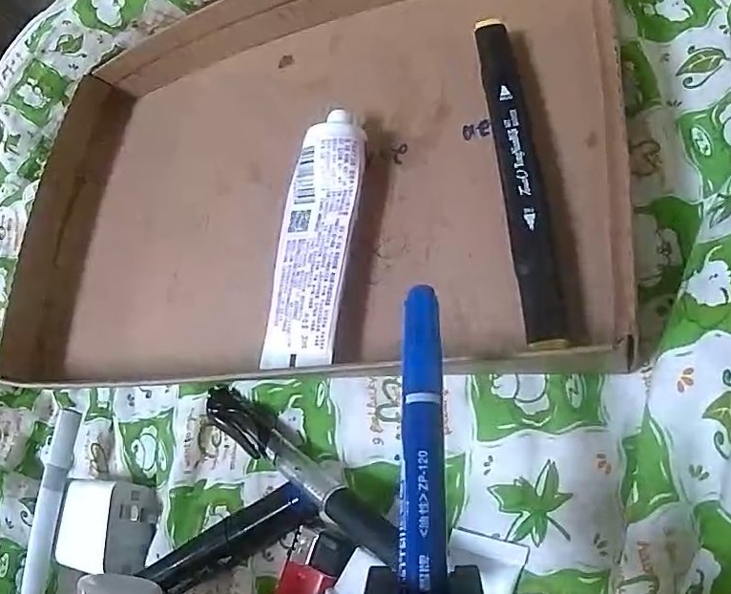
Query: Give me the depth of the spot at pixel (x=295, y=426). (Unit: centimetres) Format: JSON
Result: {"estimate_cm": 22}
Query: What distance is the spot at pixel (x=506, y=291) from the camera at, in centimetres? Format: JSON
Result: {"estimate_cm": 19}
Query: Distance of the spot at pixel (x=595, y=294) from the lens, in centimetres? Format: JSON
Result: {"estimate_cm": 18}
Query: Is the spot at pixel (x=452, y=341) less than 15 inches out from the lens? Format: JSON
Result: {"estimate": true}
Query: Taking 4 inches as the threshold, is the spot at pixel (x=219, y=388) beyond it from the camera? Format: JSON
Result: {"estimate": true}
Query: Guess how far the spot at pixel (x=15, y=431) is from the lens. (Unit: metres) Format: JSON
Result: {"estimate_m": 0.31}
